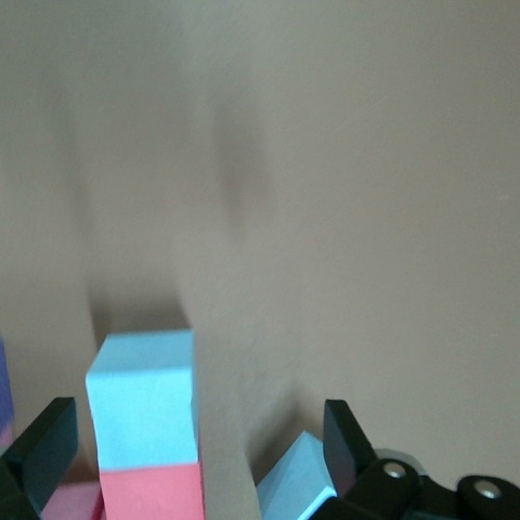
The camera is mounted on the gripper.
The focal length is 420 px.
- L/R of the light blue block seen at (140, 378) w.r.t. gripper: left
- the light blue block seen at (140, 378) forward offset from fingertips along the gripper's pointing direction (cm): 5.1
